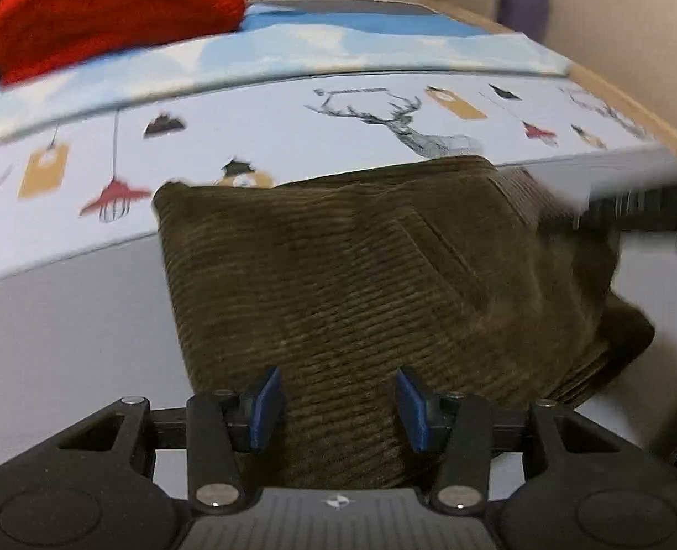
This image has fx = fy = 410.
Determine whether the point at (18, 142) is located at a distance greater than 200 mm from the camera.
Yep.

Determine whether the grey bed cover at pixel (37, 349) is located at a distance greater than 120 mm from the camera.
Yep.

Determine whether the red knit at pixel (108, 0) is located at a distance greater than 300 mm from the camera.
Yep.

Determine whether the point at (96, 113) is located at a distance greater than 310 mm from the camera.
Yep.

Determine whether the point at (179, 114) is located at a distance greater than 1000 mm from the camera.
Nope.

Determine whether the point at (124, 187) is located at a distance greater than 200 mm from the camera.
Yep.

